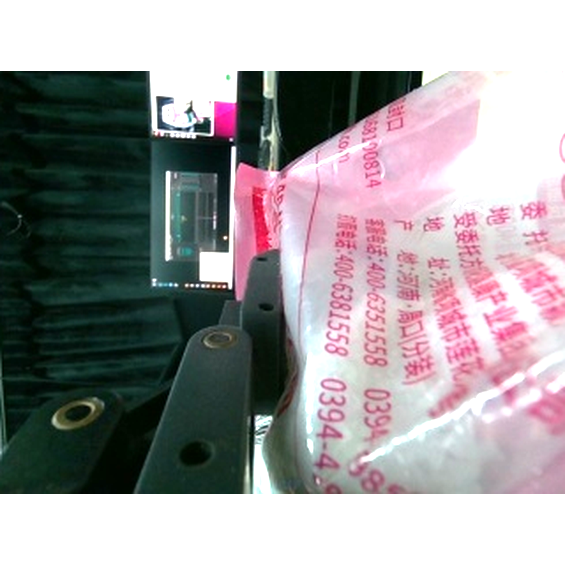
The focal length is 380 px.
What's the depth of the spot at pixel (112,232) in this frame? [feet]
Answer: I'd say 6.7 ft.
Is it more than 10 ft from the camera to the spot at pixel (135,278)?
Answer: no
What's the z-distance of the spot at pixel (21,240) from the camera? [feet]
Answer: The depth is 6.8 ft.
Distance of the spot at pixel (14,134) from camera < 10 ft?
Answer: yes
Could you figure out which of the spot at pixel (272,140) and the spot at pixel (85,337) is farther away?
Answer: Probably the spot at pixel (85,337).
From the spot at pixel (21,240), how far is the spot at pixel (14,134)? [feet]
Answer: roughly 1.8 ft
